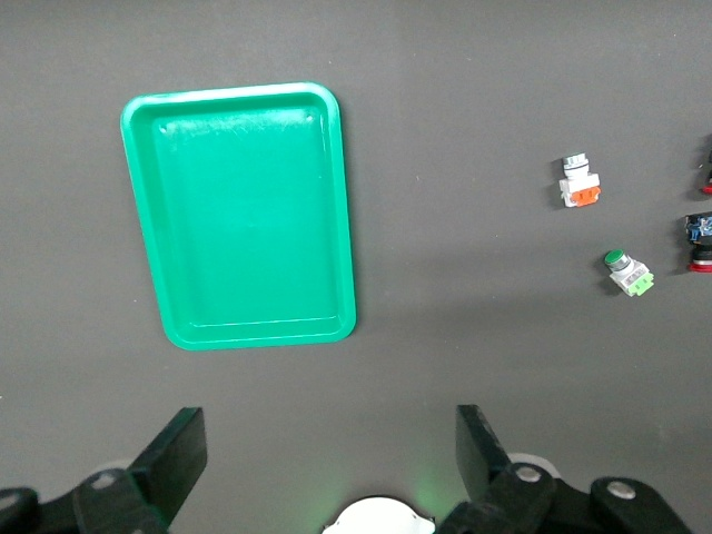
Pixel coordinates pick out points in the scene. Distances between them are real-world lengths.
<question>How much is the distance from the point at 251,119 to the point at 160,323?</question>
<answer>31.3 centimeters</answer>
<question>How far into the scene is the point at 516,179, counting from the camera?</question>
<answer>55.6 centimeters</answer>
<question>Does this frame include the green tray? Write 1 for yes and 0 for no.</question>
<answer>1</answer>
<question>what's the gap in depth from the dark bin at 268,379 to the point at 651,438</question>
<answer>This image doesn't seem to have a dark bin in it.</answer>
